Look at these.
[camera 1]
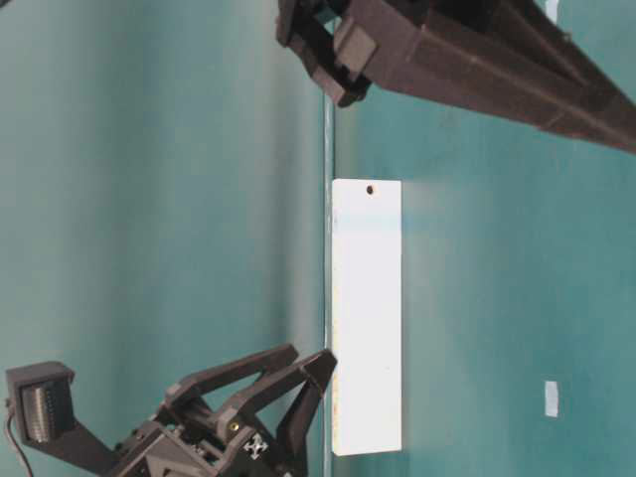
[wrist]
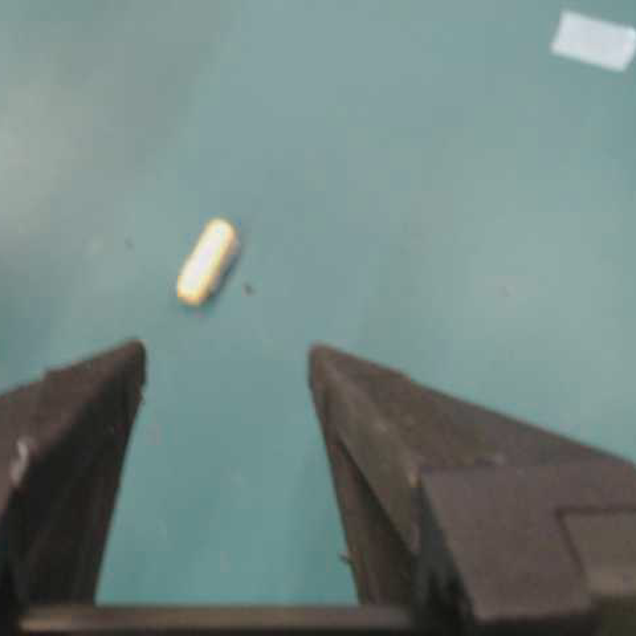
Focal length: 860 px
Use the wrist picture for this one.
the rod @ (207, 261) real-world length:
3 cm
